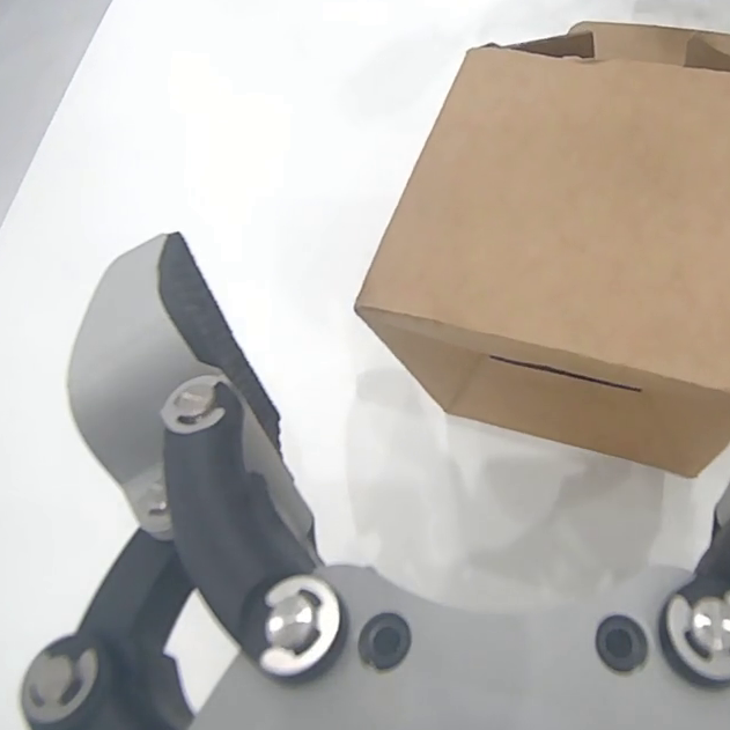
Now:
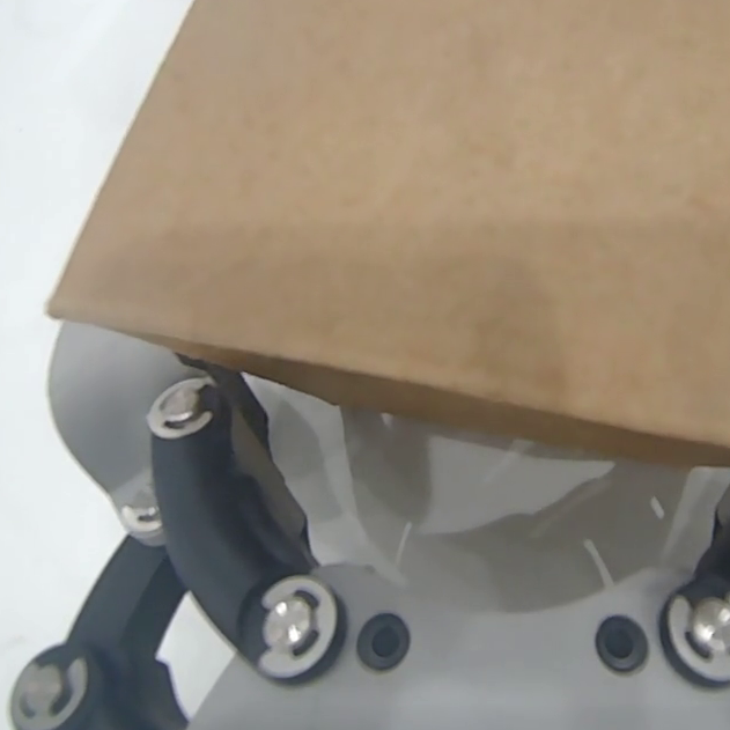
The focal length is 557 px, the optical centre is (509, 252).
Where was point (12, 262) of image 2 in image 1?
hidden
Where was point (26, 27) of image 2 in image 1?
[210, 139]
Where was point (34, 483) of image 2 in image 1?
hidden
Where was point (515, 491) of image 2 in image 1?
[572, 489]
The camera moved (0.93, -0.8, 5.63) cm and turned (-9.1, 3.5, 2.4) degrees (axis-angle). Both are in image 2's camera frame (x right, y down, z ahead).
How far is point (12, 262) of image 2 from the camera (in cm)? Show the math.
Match in image 1: hidden, so can't triangulate
Estimated depth ≈ 15.2 cm
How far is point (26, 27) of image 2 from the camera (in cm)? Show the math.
Match in image 1: (210, 139)
Lens distortion: too large to triangulate
Estimated depth ≈ 18.8 cm
